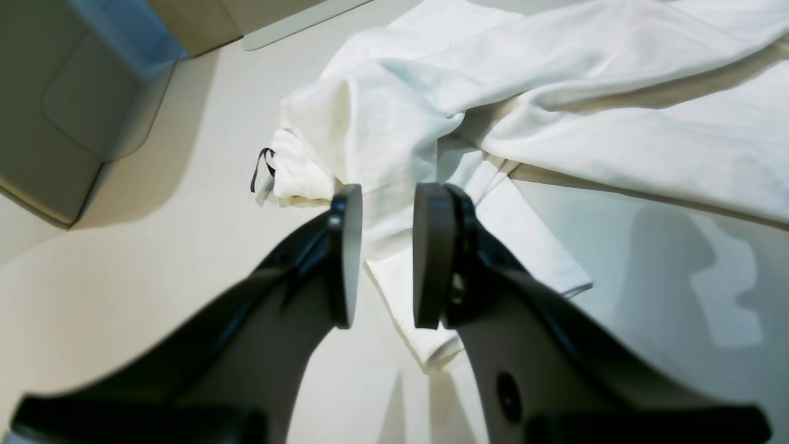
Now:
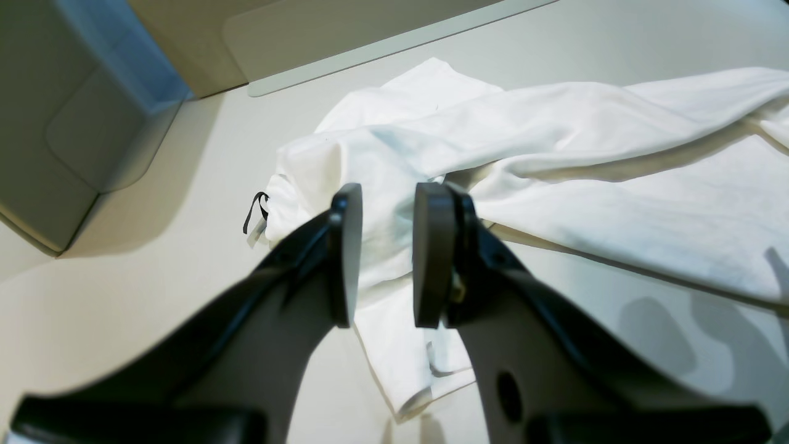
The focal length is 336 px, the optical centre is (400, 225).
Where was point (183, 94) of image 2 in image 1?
[177, 54]
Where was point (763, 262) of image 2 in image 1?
out of view
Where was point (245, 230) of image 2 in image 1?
[253, 189]
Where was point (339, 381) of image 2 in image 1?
[362, 335]
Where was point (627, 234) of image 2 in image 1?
[674, 165]
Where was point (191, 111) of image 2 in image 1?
[186, 71]
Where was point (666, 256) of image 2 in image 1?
[719, 187]
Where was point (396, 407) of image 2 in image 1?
[422, 358]
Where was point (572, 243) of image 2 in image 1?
[611, 180]
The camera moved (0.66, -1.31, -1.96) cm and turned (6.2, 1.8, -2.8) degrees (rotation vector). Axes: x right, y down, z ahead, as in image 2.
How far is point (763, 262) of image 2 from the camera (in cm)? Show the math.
Match in image 1: out of view, so can't triangulate
Depth by eye ≈ 22.1 cm
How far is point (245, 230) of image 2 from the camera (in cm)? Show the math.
Match in image 1: (253, 189)
Lens distortion: small
Corrected for the turn = (253, 189) rotated by (-6.2, -1.8, 2.8) degrees = (242, 218)
Shift in y = 218 - 230 = -12 px
Pixels from centre = 218 - 225 = -7 px
Depth = (focal length × move down - pixels from centre × move ahead) / shift = (336 × (-1.31) - (-7) × (-1.96)) / (-12) = (-440.16 - 13.72) / (-12) = -453.88 / (-12) = 37.8 cm
